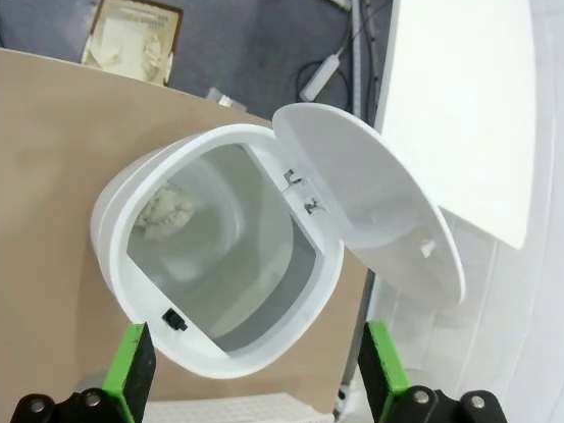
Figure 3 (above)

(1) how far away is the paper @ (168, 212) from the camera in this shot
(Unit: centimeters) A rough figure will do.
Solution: 30cm
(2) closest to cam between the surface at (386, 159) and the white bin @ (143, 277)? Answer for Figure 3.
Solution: the surface at (386, 159)
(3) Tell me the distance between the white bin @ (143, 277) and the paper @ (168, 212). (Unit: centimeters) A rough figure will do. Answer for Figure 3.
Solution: 14cm
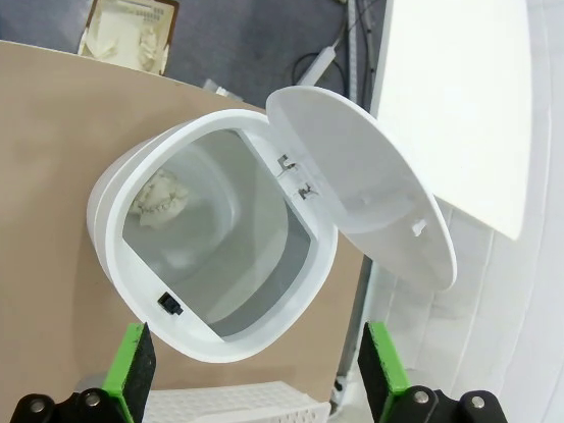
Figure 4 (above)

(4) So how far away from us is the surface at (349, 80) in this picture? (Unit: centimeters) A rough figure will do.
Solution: 158cm
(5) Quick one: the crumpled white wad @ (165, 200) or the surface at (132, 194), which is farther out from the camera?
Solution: the crumpled white wad @ (165, 200)
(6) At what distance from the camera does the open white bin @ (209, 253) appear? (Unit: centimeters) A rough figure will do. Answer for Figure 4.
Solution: 33cm
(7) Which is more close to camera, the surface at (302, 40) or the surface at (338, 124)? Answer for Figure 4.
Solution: the surface at (338, 124)
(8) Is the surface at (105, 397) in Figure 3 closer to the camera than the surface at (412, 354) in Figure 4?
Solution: yes
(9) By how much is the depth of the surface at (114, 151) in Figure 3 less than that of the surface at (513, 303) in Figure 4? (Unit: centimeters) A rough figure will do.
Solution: 82cm
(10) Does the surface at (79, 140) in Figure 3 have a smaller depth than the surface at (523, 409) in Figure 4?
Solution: yes
